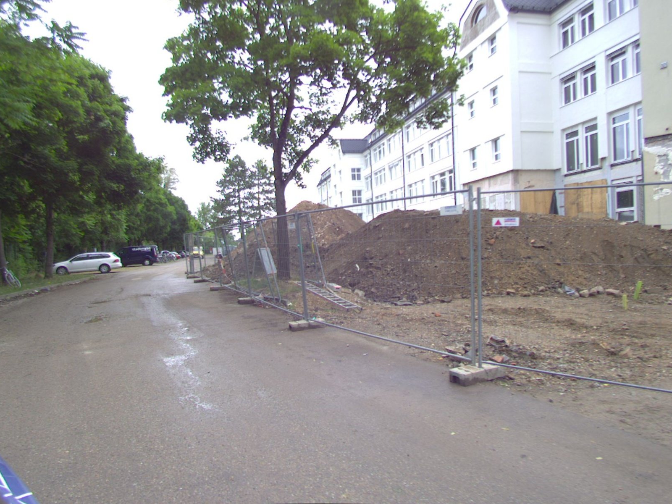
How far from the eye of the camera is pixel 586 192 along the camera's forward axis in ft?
95.4

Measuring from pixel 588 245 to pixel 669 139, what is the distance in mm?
11557

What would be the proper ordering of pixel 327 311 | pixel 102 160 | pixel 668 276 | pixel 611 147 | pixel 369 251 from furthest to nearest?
pixel 611 147 > pixel 102 160 > pixel 369 251 > pixel 668 276 > pixel 327 311

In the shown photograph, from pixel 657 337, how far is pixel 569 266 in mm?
5080

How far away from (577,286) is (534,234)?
2103 millimetres

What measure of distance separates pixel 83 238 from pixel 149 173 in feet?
58.4

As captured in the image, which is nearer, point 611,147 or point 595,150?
point 611,147

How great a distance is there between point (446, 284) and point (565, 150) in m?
25.6

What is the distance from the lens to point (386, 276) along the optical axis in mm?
11836

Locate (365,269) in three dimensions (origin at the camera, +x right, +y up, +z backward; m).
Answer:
(0.88, -0.51, -12.80)

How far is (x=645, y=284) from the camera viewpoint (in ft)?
34.0

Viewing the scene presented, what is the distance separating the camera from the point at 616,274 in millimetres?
10641

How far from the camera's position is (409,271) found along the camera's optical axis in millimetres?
11721

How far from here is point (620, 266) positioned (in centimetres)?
1080

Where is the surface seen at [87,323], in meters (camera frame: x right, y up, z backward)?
(-5.00, -1.41, -8.29)

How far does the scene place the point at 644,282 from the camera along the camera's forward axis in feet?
28.9

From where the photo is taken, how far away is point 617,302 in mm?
8280

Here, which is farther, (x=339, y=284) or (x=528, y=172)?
(x=528, y=172)

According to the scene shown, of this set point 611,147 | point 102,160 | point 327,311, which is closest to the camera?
point 327,311

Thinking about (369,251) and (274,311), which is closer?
(274,311)

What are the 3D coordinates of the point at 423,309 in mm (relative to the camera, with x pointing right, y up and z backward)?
(1718, -1111, -8354)

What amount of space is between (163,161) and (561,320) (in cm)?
2068

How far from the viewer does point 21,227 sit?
976 inches
